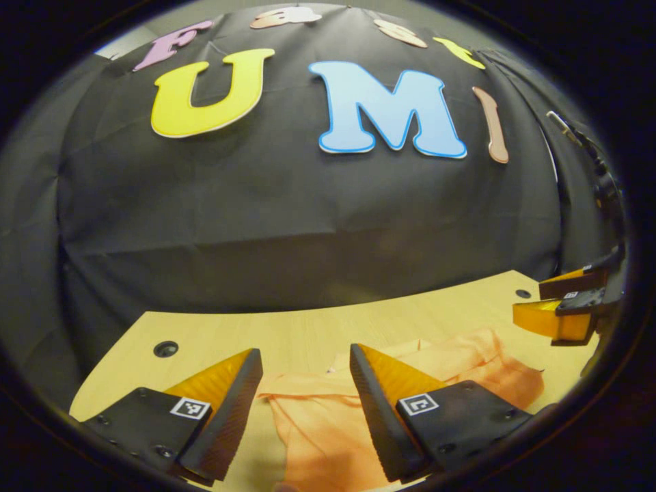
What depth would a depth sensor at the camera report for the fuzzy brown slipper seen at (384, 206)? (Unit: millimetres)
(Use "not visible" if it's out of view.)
not visible
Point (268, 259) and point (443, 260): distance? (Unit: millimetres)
435mm
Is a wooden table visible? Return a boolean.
True
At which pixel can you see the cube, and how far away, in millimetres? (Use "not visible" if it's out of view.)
not visible
